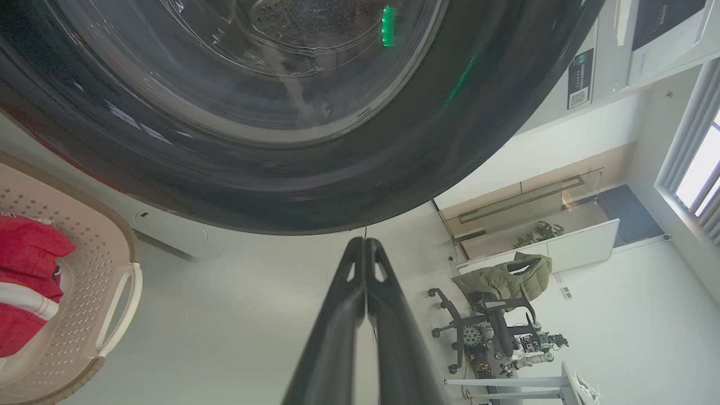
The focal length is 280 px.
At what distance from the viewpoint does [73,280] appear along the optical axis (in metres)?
0.320

